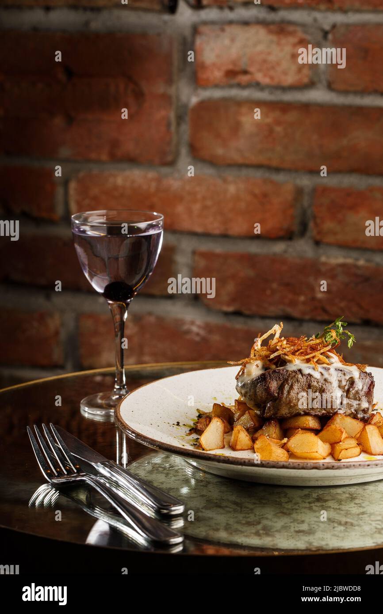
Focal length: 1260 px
The length of the wine glass is what? [m]
Answer:
0.172
How long is the grilled steak from one end to the other? [m]
Answer:
0.099
The crispy fried onion length? [m]
Answer:
0.104
